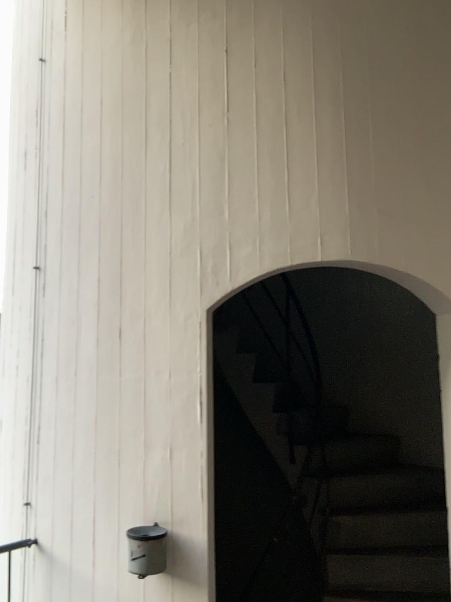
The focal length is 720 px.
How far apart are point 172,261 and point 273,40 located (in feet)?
3.36

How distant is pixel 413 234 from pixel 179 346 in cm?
107

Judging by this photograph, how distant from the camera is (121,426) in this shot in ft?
9.68

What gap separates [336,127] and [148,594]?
6.53 ft

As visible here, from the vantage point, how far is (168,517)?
2.83 meters

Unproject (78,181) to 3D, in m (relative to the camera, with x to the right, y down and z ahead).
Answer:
(-0.66, -0.54, 3.19)

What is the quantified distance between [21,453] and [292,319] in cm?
200

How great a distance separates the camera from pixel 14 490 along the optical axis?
325cm

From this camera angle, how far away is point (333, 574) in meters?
4.18

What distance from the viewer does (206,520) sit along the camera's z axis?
9.16 feet

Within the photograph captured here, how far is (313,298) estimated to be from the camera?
16.0ft

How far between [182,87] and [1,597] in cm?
237

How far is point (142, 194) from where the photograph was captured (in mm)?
3014

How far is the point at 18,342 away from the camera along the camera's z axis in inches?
135

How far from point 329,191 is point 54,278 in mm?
1288

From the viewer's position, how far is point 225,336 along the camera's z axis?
4.68 meters

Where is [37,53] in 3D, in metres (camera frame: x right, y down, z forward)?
(-0.93, -1.23, 3.48)

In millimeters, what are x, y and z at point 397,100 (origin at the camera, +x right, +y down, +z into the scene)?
(731, -853, 3057)
